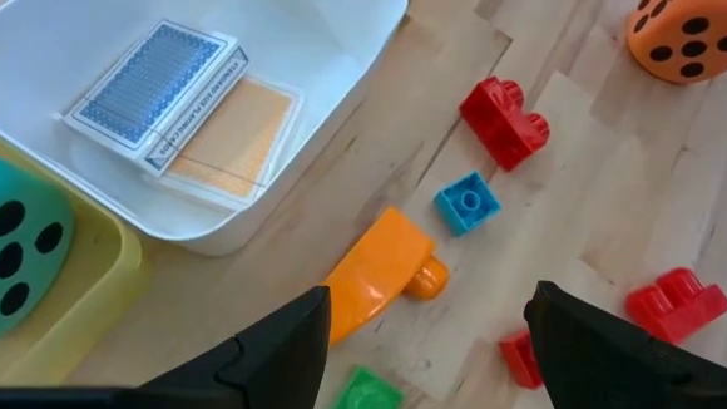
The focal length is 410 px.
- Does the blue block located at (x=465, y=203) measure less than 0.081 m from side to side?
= Yes.
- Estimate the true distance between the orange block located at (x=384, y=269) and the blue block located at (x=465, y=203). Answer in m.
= 0.08
